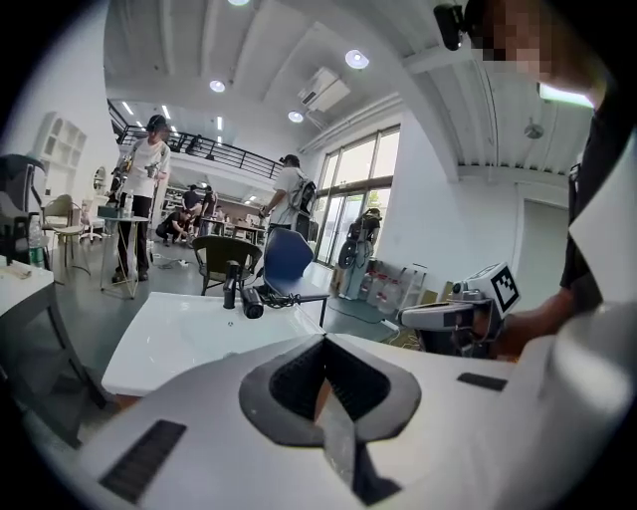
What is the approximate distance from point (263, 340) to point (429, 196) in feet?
10.123

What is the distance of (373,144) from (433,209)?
2.941 metres

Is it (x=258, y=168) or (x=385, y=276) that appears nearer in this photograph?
(x=385, y=276)

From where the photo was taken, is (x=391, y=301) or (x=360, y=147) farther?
(x=360, y=147)

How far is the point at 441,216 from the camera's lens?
2.059 metres

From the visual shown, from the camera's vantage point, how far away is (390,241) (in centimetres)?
280.1

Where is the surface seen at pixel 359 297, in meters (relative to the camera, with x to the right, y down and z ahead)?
(0.694, 0.736, 2.533)

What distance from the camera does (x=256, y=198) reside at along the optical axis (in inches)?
272.19

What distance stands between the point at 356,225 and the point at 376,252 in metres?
1.001

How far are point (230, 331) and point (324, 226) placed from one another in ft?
15.682

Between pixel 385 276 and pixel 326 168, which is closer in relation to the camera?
pixel 385 276

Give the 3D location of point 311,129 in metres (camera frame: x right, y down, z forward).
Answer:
(-0.389, -5.370, 5.327)

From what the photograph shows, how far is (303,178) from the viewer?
153.7cm

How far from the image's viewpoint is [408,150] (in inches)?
100.66

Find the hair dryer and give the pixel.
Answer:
[250, 303]

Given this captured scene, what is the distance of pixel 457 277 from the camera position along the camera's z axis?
1.784 meters

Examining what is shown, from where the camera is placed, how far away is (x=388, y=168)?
327.7 centimetres

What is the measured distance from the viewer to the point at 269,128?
4.796m
